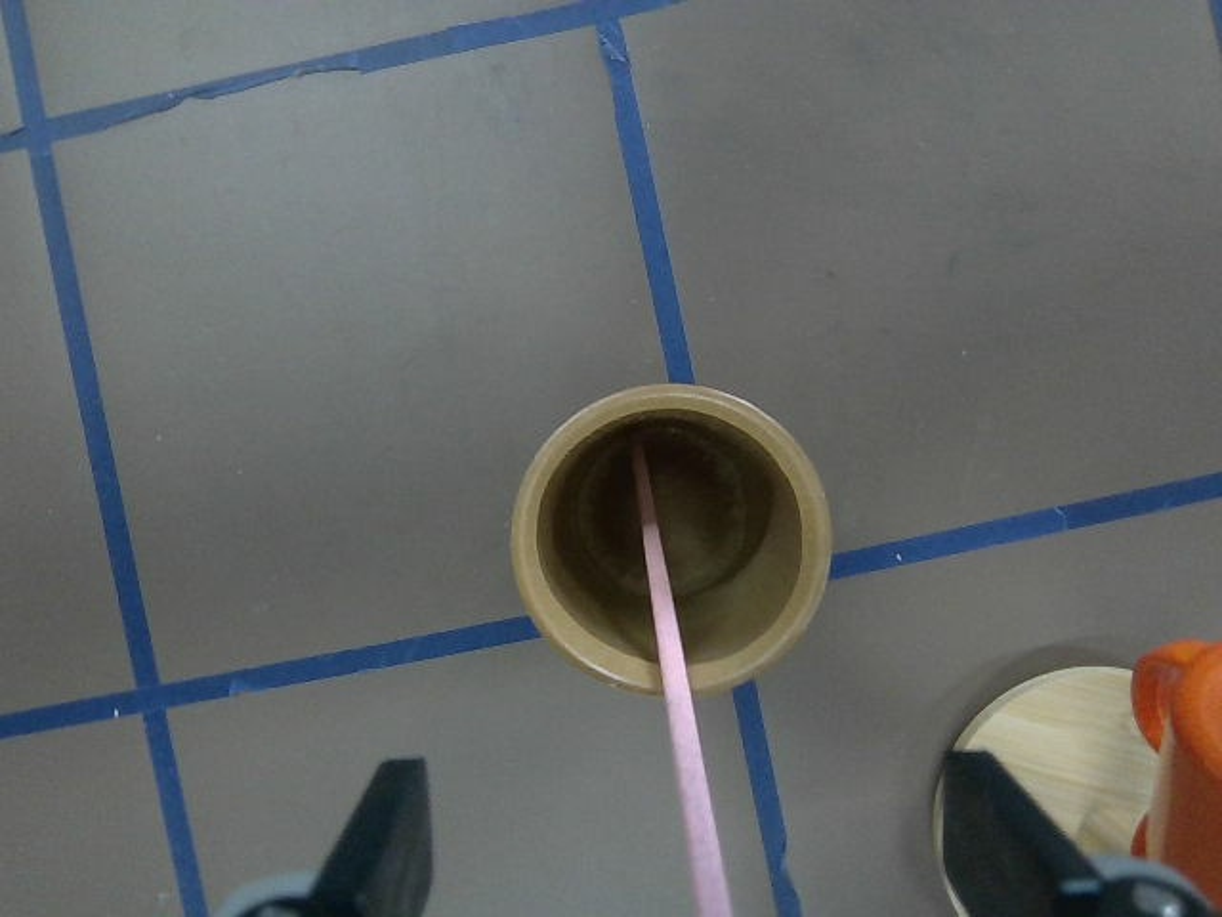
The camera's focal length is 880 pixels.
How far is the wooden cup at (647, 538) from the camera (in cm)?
22.3
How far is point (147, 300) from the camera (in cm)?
36.1
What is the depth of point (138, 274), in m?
0.36
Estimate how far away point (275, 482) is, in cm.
35.9
